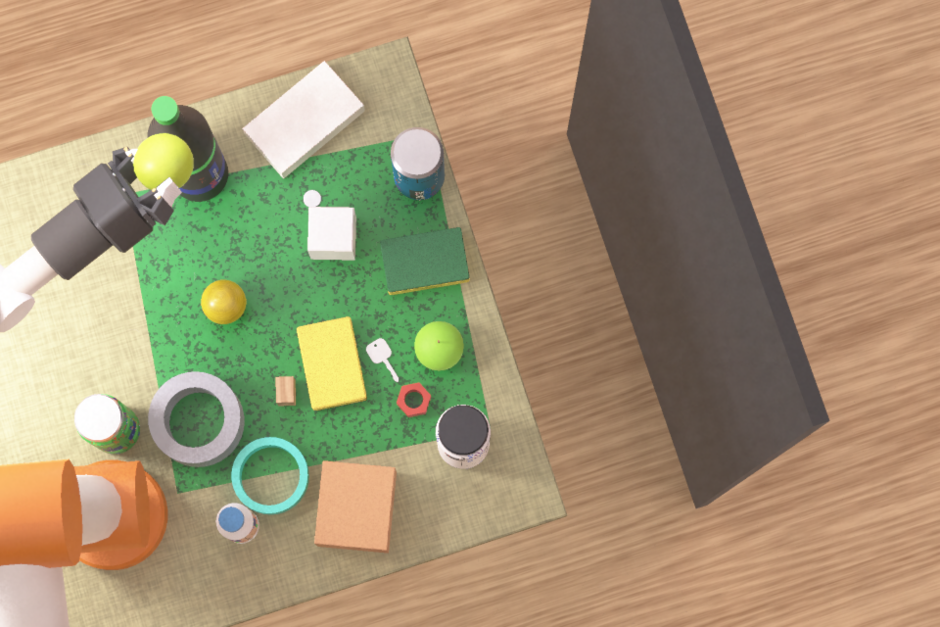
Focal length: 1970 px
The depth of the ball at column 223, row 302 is 2.47 metres.
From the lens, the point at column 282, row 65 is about 3.44 metres away.
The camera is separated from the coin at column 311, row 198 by 2.55 metres.
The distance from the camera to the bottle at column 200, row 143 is 2.36 metres.
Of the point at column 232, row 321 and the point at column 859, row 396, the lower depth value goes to the point at column 232, row 321.
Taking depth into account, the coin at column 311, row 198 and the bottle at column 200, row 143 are 0.23 metres apart.
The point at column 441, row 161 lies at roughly 2.44 metres from the camera.
